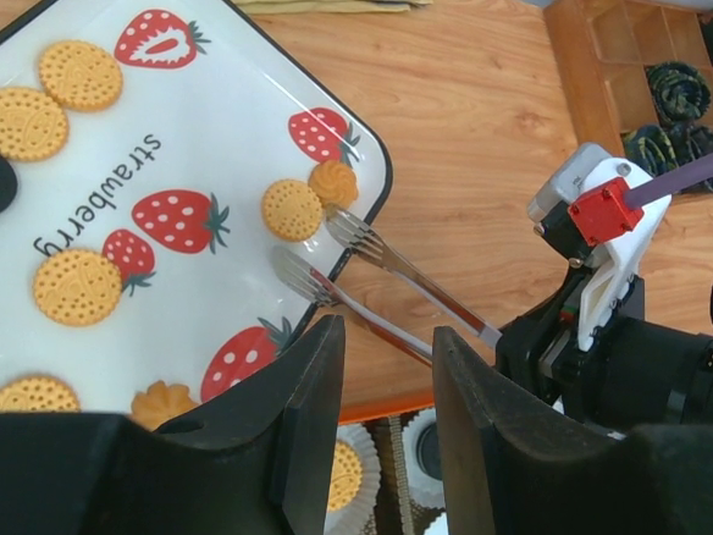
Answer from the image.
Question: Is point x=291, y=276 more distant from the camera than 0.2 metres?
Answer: Yes

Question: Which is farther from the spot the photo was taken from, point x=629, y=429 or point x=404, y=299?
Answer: Point x=404, y=299

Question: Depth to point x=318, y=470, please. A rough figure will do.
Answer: 0.10 metres

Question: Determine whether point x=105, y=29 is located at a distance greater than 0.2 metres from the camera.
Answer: Yes

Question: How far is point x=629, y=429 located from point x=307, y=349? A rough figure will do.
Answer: 0.19 metres

